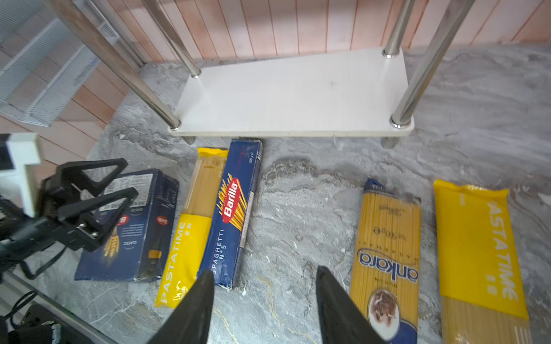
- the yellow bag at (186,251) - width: 6.5 centimetres
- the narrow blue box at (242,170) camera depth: 39.0 centimetres
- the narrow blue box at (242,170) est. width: 6.8 centimetres
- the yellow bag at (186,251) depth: 35.8 centimetres
